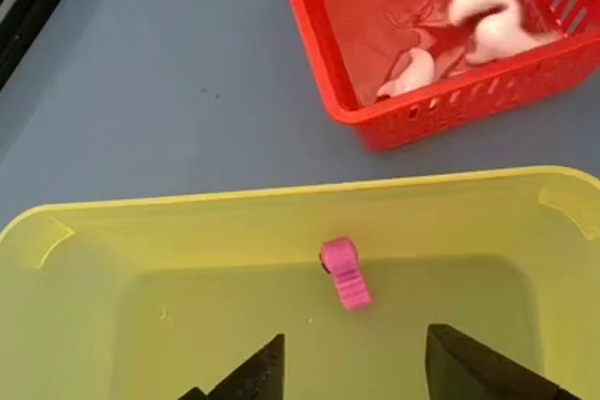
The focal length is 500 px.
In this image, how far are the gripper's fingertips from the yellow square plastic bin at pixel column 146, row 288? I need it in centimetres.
13
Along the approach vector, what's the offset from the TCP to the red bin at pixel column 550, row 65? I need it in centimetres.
8
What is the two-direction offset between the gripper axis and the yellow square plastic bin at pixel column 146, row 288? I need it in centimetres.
8 left; 3 down
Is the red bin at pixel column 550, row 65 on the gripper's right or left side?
right
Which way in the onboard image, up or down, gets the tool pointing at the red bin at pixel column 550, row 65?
up
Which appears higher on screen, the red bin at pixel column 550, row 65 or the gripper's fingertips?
the red bin at pixel column 550, row 65
